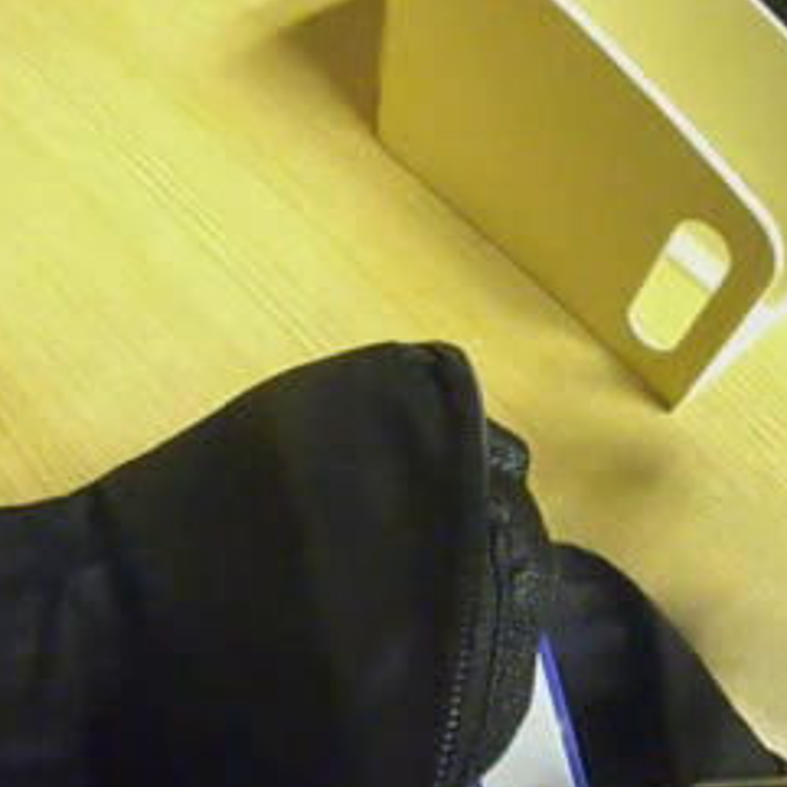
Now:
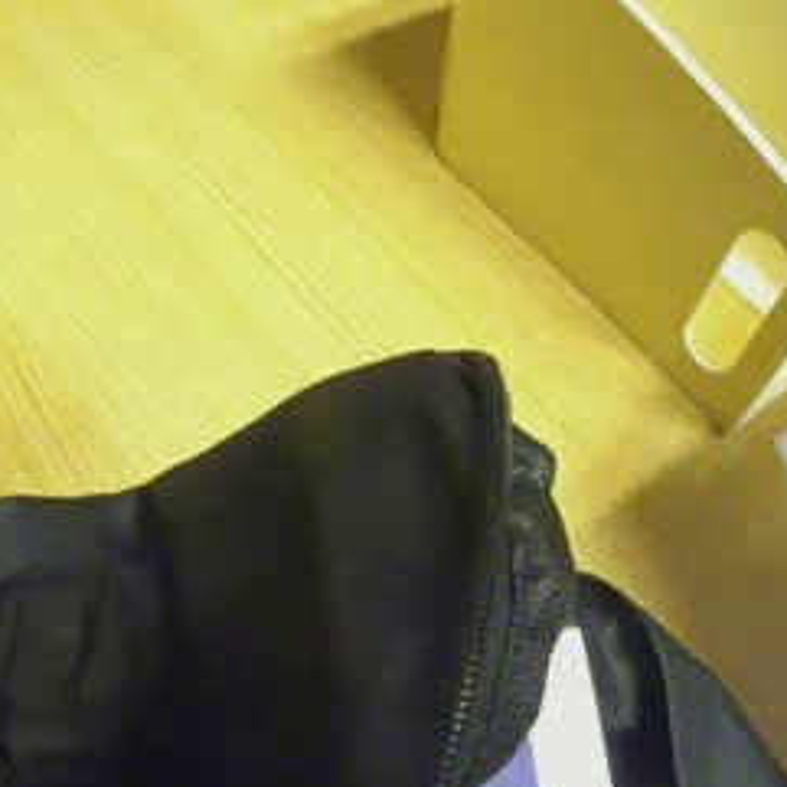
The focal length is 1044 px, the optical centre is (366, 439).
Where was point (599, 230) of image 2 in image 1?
[541, 215]
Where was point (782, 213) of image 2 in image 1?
[719, 205]
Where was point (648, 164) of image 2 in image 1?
[585, 154]
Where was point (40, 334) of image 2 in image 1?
out of view
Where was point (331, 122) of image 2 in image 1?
[269, 111]
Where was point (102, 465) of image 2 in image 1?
[62, 469]
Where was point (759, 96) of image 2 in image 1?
[693, 78]
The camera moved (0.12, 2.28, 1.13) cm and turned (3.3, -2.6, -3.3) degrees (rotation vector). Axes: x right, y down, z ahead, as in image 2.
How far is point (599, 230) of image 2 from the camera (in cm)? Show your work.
Same point in image 1: (541, 215)
Lens distortion: too large to triangulate
Estimated depth ≈ 43.8 cm
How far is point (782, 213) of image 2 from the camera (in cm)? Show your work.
Same point in image 1: (719, 205)
Lens distortion: too large to triangulate
Estimated depth ≈ 34.3 cm
